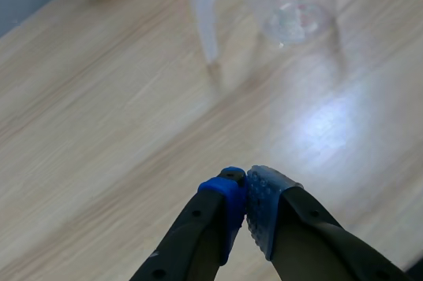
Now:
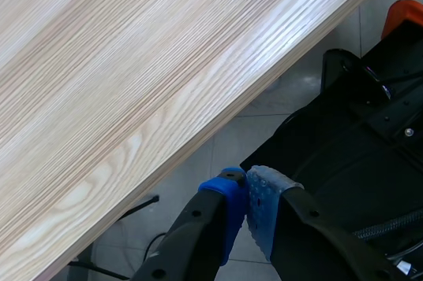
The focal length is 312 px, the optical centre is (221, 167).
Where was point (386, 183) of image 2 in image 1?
out of view
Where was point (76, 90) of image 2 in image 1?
hidden
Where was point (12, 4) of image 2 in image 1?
[106, 131]
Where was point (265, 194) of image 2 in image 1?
on the gripper
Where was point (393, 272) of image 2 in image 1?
on the gripper
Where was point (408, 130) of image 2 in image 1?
out of view
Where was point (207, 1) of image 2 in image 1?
[333, 169]
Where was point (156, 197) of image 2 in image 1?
hidden
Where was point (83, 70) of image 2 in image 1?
hidden
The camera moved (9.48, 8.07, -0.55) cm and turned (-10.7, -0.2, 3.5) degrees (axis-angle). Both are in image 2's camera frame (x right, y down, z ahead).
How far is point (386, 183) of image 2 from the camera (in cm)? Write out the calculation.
Match in image 1: out of view, so can't triangulate
Depth ≈ 36.4 cm
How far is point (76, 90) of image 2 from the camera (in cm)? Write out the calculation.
Match in image 1: hidden, so can't triangulate
Depth ≈ 25.9 cm
